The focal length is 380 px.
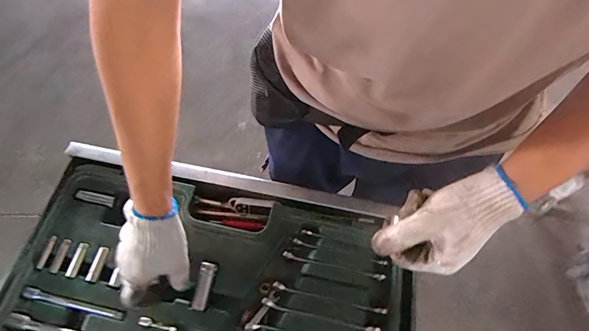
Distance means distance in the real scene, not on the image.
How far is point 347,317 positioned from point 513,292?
1.20 metres

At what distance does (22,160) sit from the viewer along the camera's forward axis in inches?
64.95

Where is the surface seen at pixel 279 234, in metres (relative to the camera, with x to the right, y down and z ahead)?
(-0.025, 0.110, 0.602)

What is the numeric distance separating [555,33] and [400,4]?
0.11m

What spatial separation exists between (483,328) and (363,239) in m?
1.06

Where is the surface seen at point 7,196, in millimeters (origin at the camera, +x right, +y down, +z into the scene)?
(-1217, 132, 1540)

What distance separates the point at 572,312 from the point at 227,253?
1.51m

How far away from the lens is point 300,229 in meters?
0.61

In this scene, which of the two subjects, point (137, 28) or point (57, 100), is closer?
point (137, 28)

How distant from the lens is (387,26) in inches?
10.05

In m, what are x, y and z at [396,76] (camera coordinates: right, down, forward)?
(0.077, -0.067, 0.293)

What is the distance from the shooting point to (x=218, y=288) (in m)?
0.56

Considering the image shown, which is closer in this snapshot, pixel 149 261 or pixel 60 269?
pixel 149 261

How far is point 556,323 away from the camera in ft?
4.70

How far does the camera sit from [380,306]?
0.57 m

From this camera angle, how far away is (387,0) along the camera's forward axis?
241 millimetres

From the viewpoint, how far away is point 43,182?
1.61 meters

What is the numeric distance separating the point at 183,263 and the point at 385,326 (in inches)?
11.87

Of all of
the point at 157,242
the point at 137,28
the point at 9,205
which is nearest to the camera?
the point at 137,28

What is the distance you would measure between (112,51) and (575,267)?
1.70 metres

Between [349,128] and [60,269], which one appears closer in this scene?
[349,128]

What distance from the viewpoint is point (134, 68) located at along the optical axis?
0.37 m

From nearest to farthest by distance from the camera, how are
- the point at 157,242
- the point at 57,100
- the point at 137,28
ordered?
the point at 137,28 < the point at 157,242 < the point at 57,100
